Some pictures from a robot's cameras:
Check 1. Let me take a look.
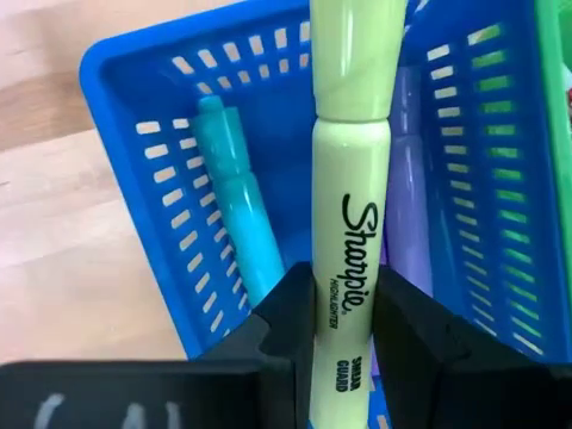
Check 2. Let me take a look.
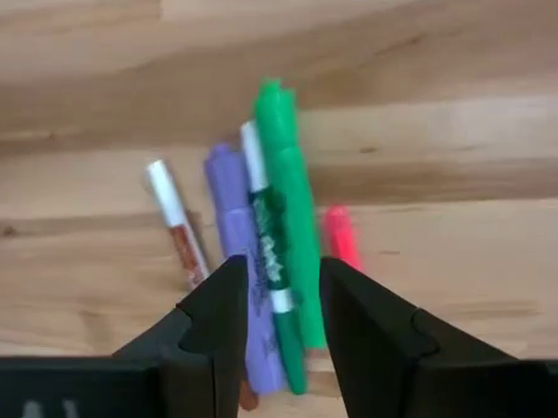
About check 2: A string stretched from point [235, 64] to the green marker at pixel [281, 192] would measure 6.1 cm.
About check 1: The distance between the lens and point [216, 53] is 10.5 cm.
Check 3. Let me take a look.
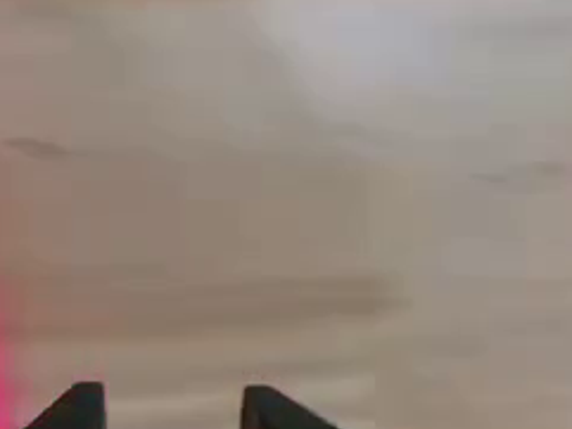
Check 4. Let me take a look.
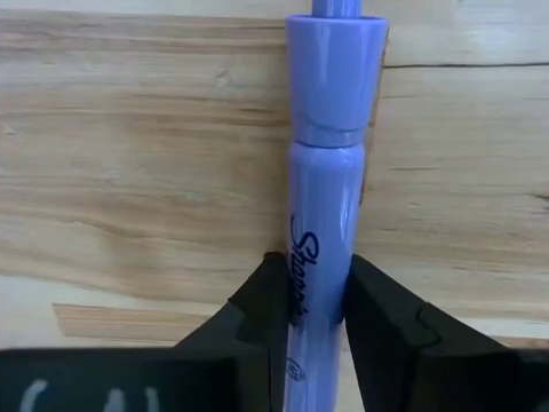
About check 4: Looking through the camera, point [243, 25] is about 6.9 cm away.
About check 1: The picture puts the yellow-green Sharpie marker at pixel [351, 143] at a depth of 7.1 cm.
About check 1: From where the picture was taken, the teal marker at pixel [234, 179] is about 13.9 cm away.
